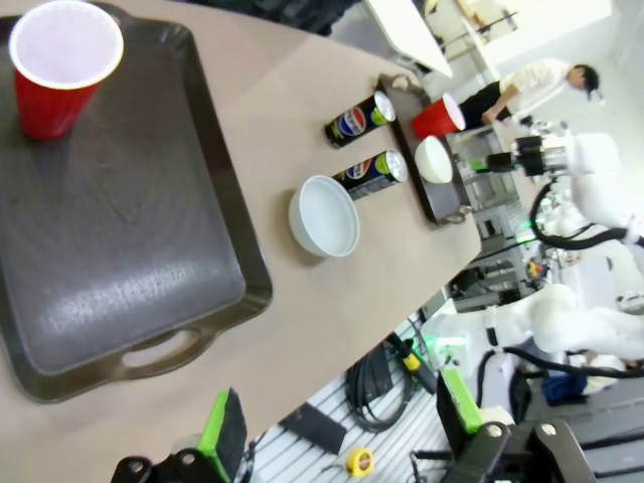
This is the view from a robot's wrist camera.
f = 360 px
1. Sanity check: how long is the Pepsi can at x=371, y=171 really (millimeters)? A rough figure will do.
about 100 mm
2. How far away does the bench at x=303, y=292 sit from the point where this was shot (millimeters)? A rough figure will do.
about 493 mm
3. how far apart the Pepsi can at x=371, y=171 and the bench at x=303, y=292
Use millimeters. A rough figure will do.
about 195 mm
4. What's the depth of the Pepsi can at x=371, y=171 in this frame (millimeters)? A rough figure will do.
about 506 mm
